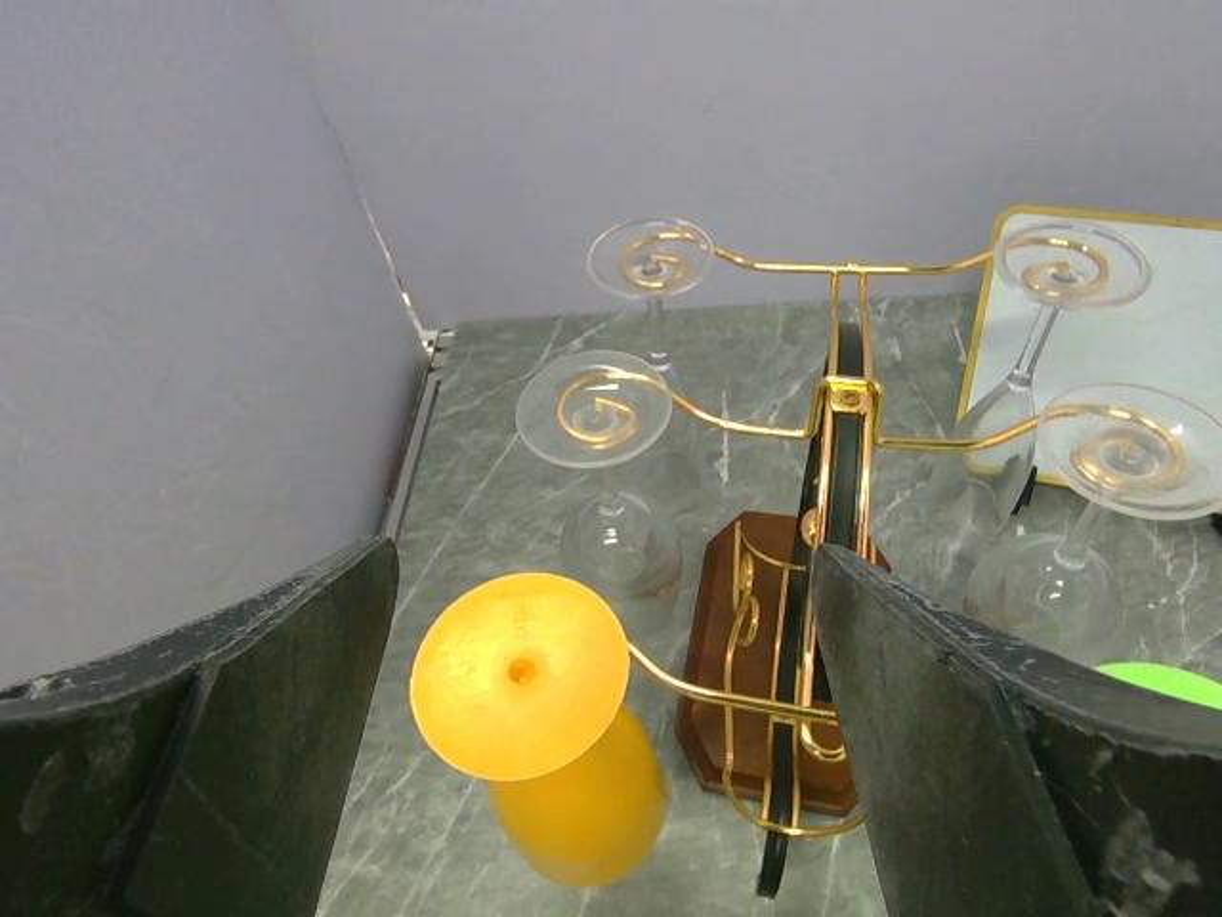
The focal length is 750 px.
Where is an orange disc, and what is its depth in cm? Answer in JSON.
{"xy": [520, 669], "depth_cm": 25.9}
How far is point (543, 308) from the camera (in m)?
0.786
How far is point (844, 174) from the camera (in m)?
0.647
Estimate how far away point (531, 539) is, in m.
0.621
